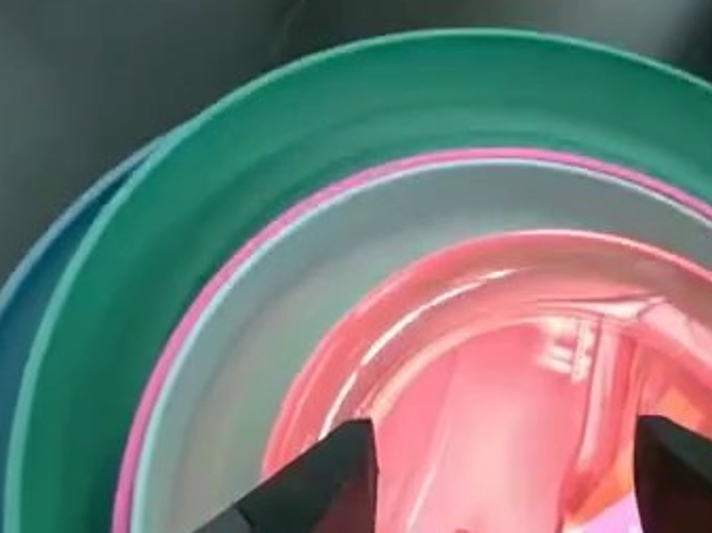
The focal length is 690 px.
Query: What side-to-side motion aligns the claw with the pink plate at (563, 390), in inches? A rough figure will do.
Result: 1 inch to the right
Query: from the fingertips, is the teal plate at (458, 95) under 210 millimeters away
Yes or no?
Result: yes
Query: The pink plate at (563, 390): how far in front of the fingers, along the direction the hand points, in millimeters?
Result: 74 millimeters
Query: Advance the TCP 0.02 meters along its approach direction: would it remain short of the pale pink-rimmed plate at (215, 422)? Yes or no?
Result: yes
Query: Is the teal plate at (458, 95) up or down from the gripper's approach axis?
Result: up
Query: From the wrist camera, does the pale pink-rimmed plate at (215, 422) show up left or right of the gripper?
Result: left
